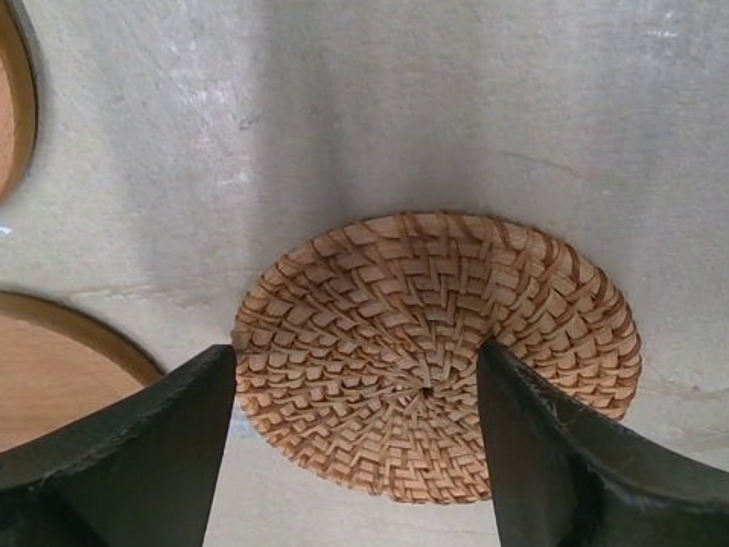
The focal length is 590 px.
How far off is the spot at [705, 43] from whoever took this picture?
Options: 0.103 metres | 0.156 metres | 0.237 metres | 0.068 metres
0.103 metres
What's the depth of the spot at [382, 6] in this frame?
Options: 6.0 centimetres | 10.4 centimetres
10.4 centimetres
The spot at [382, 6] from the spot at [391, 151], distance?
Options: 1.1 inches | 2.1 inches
1.1 inches
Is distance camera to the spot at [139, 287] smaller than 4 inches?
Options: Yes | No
No
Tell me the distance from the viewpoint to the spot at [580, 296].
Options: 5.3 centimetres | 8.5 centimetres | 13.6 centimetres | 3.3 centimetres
13.6 centimetres
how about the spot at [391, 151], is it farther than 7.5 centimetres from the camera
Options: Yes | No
Yes
